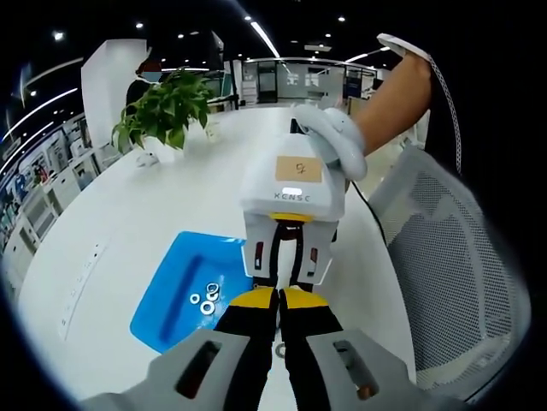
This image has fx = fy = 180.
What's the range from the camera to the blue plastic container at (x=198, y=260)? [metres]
0.255
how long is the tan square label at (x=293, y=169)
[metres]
0.026
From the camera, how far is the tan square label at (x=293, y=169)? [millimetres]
102
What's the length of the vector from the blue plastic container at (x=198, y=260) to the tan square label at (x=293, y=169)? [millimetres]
228
